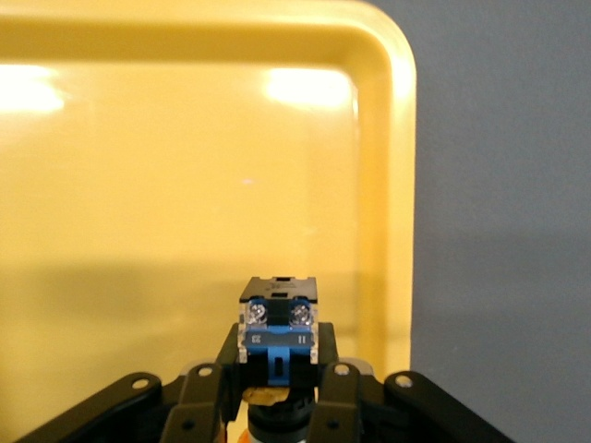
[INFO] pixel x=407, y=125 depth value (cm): 18.9
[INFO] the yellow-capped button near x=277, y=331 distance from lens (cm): 12.7
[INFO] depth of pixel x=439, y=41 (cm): 21.3
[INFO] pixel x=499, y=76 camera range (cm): 22.1
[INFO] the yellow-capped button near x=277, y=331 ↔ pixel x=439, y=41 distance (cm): 19.4
